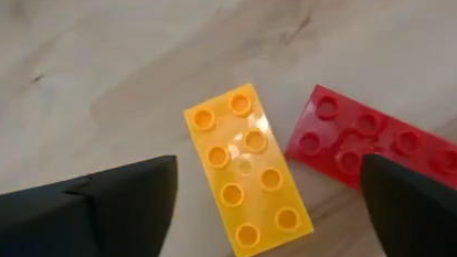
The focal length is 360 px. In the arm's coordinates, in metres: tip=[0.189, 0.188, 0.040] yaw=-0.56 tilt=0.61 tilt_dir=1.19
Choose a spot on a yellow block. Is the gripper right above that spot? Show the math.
Yellow block: at (247, 170)
Where the gripper would land: (273, 177)
Offset right in the image ≈ -0.010 m
Offset up in the image ≈ 0.002 m
Image right, in the arm's axes = (cos(yaw), sin(yaw)) = (cos(-0.56), sin(-0.56)) = (0.847, -0.531)
Image up, in the arm's axes = (-sin(yaw), cos(yaw)) = (0.531, 0.847)
Move = offset right * image right + offset up * image up = -0.010 * (0.847, -0.531) + 0.002 * (0.531, 0.847) = (-0.007, 0.007) m
New position = tip + move = (0.189, 0.188) + (-0.007, 0.007) = (0.182, 0.195) m
Length of the move = sqrt((-0.007)^2 + 0.007^2) = 0.010 m
Lined up (within 0.02 m)? 0.010 < 0.02, so yes
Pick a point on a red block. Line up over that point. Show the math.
Red block: at (378, 137)
Where the gripper would land: (273, 177)
Offset right in the image ≈ 0.042 m
Offset up in the image ≈ 0.014 m
Image right, in the arm's axes = (cos(yaw), sin(yaw)) = (cos(-0.56), sin(-0.56)) = (0.847, -0.531)
Image up, in the arm's axes = (-sin(yaw), cos(yaw)) = (0.531, 0.847)
Move = offset right * image right + offset up * image up = 0.042 * (0.847, -0.531) + 0.014 * (0.531, 0.847) = (0.043, -0.010) m
New position = tip + move = (0.189, 0.188) + (0.043, -0.010) = (0.232, 0.178) m
Length of the move = sqrt(0.043^2 + (-0.010)^2) = 0.044 m
Lined up already (within 0.02 m)? 0.044 >= 0.02, so no
